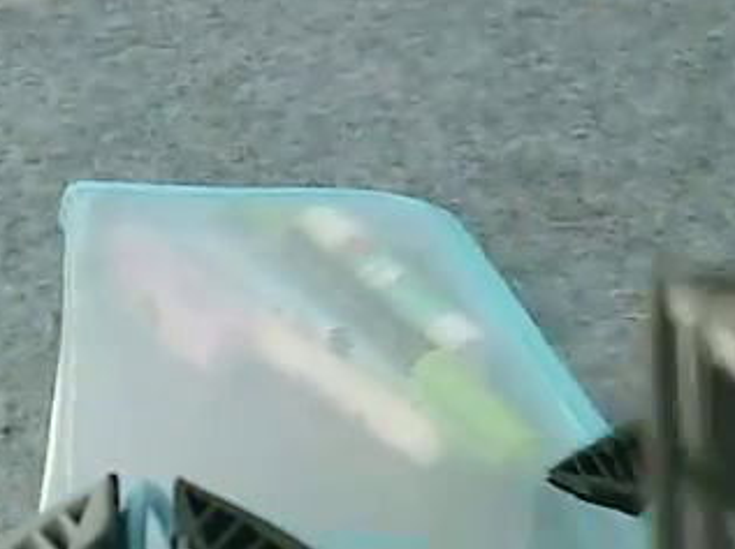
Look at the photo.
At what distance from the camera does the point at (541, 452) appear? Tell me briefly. The estimated depth of the point at (541, 452) from the camera is 26.4 cm.
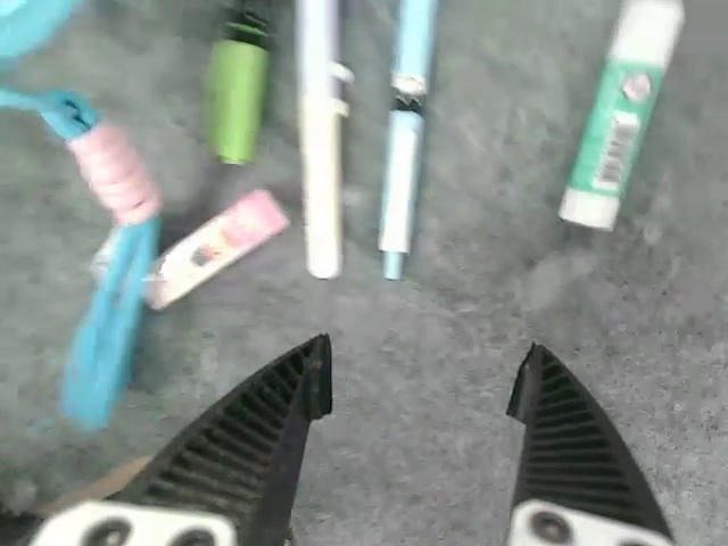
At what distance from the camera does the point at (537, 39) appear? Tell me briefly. The estimated depth of the point at (537, 39) from the camera is 19.5 cm.
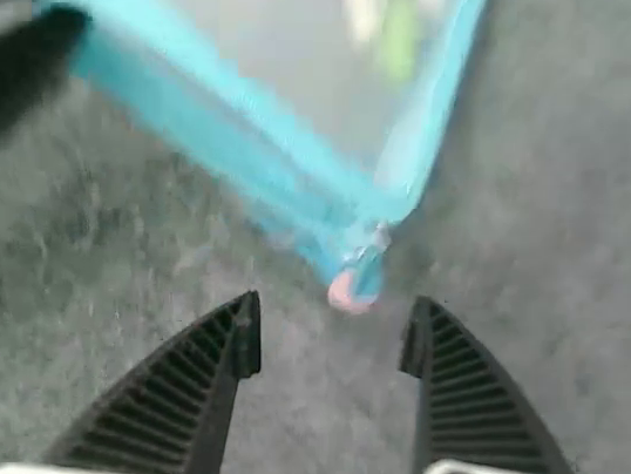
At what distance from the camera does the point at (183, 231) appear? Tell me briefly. The estimated depth of the point at (183, 231) from the camera is 24.6 cm.
